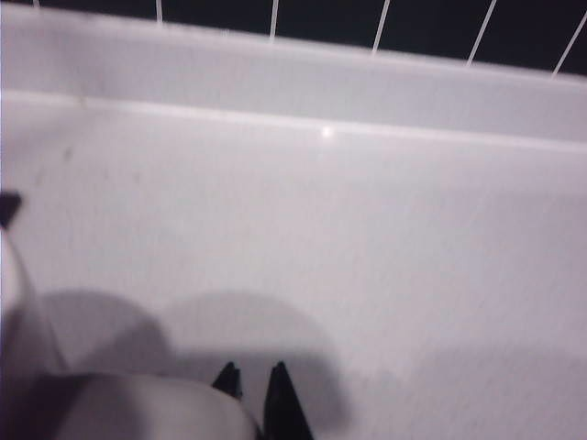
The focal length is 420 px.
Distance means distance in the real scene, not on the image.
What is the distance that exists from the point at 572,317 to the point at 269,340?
160mm

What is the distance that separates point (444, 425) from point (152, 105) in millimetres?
272

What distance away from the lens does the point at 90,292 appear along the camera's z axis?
186 mm

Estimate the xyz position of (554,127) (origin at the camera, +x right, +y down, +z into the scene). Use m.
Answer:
(0.216, -0.077, 0.355)

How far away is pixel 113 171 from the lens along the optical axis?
0.821 ft

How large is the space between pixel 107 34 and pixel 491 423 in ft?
1.00

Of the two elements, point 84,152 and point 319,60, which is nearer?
point 84,152

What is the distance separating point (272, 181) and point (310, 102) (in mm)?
85

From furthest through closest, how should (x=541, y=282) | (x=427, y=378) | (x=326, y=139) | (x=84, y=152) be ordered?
1. (x=326, y=139)
2. (x=84, y=152)
3. (x=541, y=282)
4. (x=427, y=378)

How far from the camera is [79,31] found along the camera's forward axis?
271 mm

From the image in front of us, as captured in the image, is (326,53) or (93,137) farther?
(326,53)

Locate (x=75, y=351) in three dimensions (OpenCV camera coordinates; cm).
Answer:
(-8.8, 5.2, 16.5)

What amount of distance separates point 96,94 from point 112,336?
197 mm

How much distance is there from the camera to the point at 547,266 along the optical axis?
0.807 ft

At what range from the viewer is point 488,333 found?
20.2 centimetres

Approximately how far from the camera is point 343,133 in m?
0.33

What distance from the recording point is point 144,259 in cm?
20.5

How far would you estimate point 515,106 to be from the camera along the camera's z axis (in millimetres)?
338

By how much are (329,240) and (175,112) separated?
160mm

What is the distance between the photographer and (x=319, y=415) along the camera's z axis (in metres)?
0.16

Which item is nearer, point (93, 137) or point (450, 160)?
point (93, 137)

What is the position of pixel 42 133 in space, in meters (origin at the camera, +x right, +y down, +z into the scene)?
(-0.164, -0.055, 0.268)

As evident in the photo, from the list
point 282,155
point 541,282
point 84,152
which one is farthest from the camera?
point 282,155
